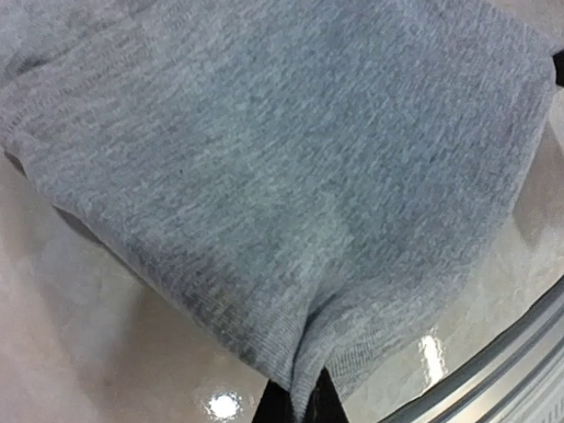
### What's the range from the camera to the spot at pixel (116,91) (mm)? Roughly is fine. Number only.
129

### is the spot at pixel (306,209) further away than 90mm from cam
Yes.

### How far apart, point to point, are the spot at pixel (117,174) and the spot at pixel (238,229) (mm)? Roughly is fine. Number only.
48

